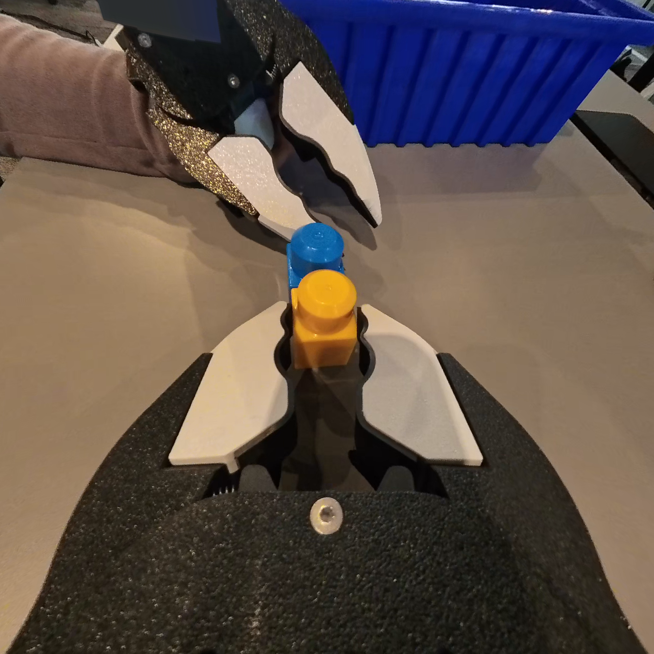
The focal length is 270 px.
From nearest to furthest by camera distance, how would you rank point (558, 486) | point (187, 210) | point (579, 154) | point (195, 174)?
point (558, 486), point (195, 174), point (187, 210), point (579, 154)

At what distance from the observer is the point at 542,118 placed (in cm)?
28.9

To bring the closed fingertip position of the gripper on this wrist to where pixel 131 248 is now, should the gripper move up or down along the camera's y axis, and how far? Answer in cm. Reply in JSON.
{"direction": "up", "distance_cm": 4.5}

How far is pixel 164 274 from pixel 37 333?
74 millimetres

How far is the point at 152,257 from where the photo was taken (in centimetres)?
19.0

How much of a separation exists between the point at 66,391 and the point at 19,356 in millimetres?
36

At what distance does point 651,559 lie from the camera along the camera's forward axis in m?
0.134

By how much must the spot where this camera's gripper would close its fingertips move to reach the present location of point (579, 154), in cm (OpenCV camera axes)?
(29.3, -19.0, 17.5)

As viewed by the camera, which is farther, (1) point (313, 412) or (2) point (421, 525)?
(1) point (313, 412)

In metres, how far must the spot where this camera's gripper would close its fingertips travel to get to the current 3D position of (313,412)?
0.058

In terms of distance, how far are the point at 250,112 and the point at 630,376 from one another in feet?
0.965

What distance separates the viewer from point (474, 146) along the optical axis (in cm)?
30.3

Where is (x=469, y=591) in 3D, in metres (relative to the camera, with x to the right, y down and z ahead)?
(0.021, 0.039, 0.040)

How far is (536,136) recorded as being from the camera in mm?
302

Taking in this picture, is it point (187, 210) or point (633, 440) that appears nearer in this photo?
point (633, 440)

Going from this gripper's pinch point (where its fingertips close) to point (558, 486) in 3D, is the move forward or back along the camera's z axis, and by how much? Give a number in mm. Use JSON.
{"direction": "back", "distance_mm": 86}

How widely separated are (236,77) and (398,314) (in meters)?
0.159

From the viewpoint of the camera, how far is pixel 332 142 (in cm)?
15.5

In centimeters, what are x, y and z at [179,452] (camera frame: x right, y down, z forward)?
(-3.4, 2.9, 6.3)

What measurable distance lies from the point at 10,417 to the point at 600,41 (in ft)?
1.616

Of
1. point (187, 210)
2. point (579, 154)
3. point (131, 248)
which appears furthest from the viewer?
point (579, 154)

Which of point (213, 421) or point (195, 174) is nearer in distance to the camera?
point (213, 421)

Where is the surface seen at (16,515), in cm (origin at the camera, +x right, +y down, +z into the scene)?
(-13.4, 8.1, 11.8)

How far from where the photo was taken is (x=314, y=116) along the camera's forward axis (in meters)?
0.151

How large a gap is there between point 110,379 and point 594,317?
323 mm

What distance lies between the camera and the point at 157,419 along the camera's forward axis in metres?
0.070

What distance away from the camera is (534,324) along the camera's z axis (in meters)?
0.196
